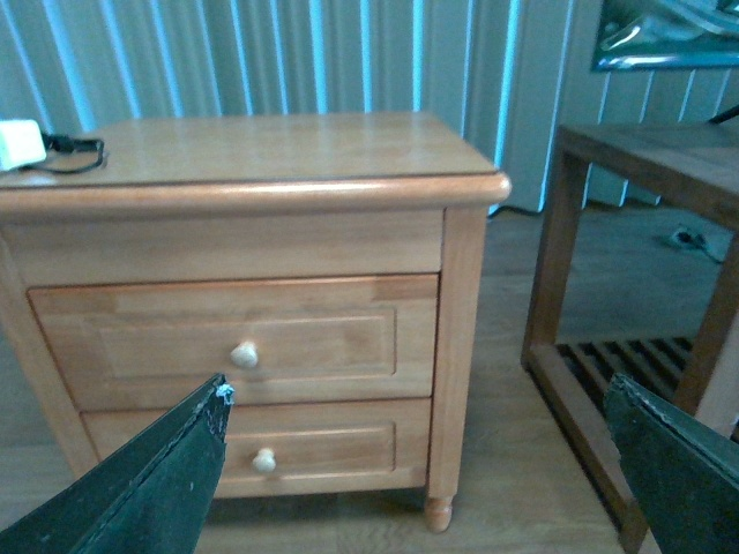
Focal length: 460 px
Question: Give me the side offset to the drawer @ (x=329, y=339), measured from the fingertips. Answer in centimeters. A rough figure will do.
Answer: left by 5 centimetres

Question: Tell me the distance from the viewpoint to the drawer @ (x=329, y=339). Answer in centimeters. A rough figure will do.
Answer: 45 centimetres

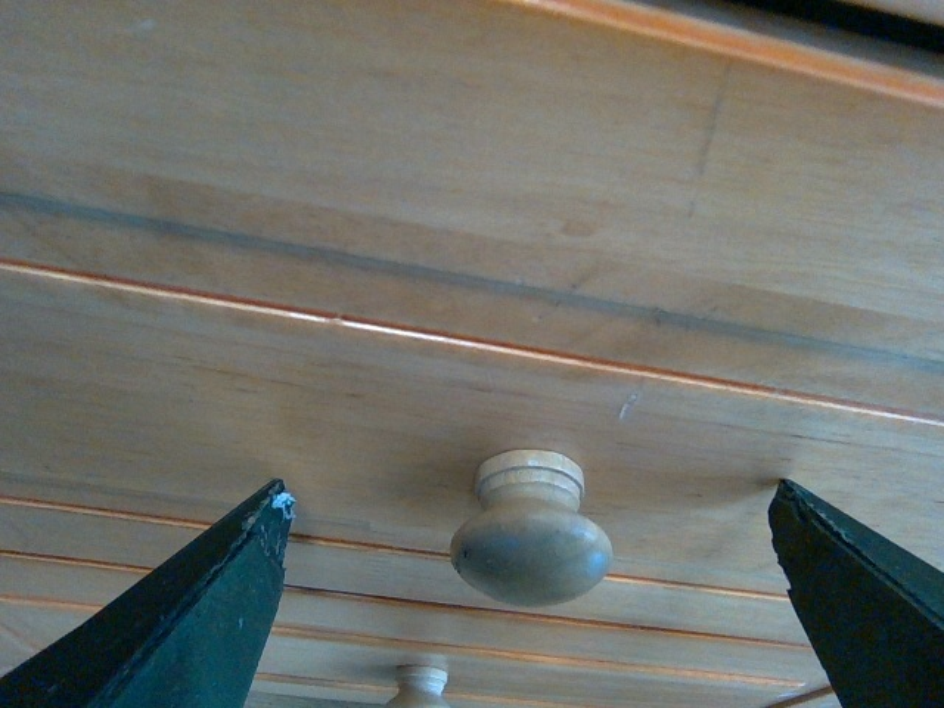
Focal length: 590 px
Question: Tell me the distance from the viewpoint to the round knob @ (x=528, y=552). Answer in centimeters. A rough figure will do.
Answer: 9 centimetres

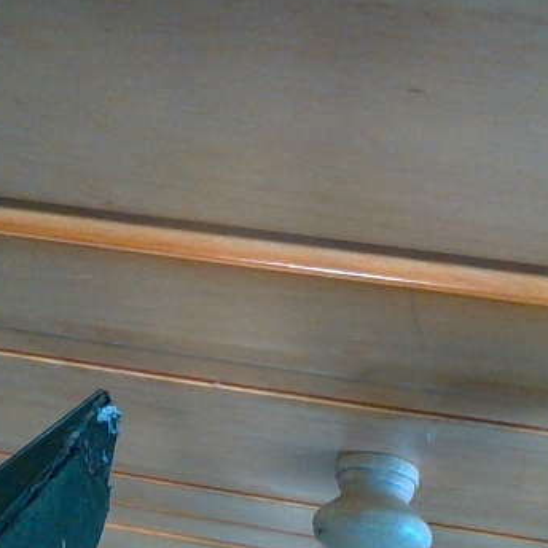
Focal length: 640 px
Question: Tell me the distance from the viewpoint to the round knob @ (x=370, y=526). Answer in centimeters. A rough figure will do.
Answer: 12 centimetres

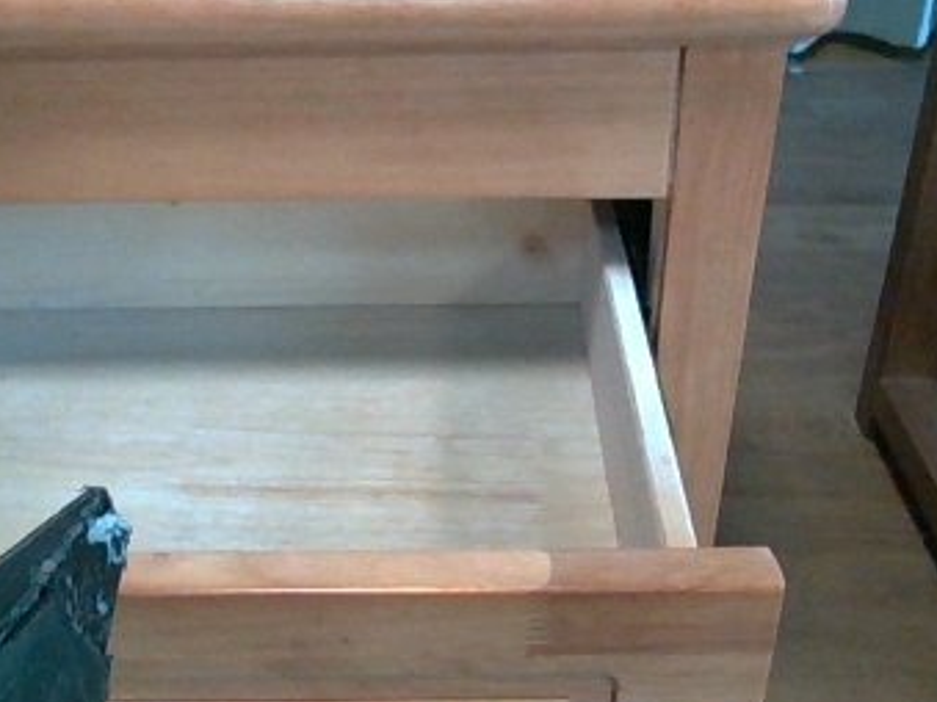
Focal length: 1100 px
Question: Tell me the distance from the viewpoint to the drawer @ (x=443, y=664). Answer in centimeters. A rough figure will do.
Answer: 27 centimetres

